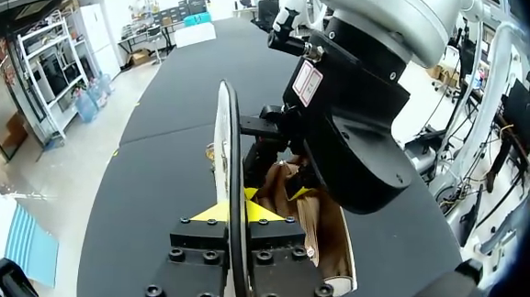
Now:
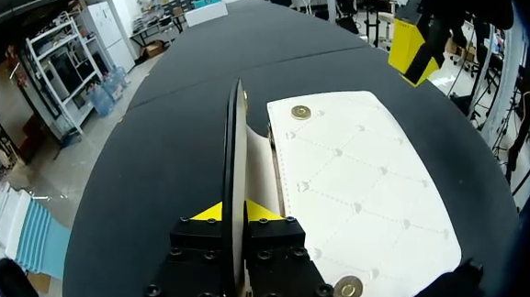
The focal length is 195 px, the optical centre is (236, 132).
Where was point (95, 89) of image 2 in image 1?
[80, 94]
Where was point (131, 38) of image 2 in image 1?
[119, 44]
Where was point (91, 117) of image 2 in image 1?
[74, 122]
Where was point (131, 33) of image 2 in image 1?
[120, 39]
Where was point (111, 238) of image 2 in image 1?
[121, 263]
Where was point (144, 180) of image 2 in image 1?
[145, 217]
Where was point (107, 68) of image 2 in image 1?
[93, 73]
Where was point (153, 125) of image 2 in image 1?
[148, 165]
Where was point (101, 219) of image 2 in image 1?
[110, 246]
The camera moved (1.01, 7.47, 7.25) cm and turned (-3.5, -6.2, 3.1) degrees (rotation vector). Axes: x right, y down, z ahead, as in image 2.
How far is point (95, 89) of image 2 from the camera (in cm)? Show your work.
In image 1: (80, 94)
Lens distortion: too large to triangulate
Depth by eye ≈ 233.8 cm
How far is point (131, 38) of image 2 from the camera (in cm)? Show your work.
In image 1: (119, 44)
Lens distortion: too large to triangulate
Depth by eye ≈ 415.6 cm
